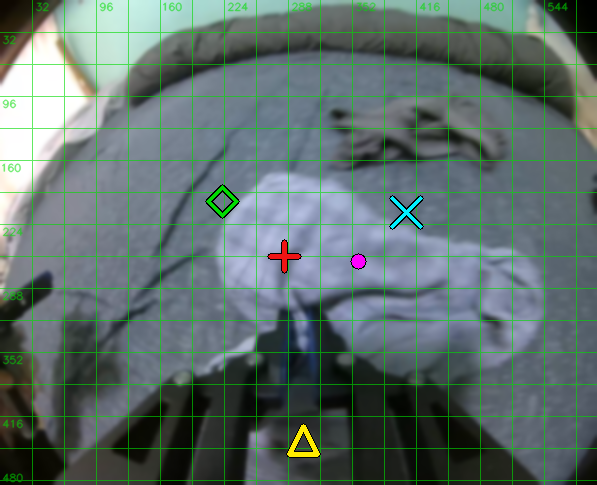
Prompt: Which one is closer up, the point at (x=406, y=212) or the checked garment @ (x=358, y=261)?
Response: the checked garment @ (x=358, y=261)

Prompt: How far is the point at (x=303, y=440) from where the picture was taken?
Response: approx. 0.090 m

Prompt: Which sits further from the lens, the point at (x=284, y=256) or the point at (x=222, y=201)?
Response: the point at (x=222, y=201)

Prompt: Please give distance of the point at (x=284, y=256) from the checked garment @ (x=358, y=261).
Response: approx. 0.035 m

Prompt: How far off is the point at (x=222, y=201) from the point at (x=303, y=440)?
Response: approx. 0.189 m

